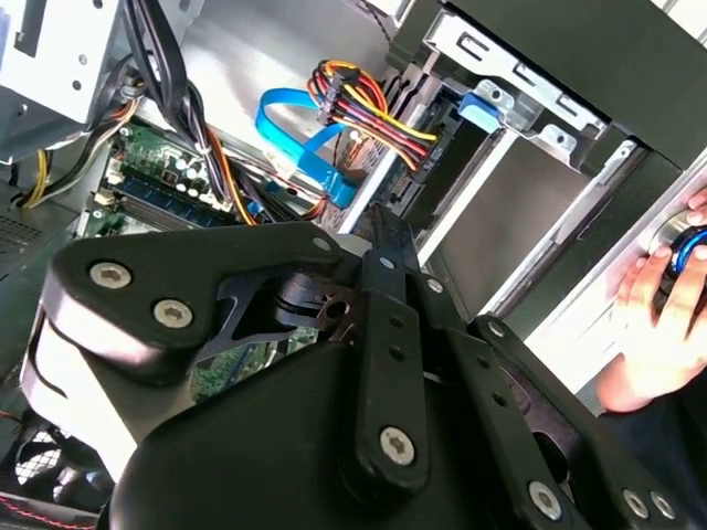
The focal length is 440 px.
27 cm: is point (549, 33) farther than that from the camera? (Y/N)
N
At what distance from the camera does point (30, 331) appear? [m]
The depth is 0.360 m.
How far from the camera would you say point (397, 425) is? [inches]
Point (397, 425) sits about 2.7 in away.
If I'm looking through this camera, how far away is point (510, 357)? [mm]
Approximately 115 mm.
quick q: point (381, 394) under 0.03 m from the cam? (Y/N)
N
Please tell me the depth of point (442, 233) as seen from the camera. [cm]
Roughly 20.7 cm.
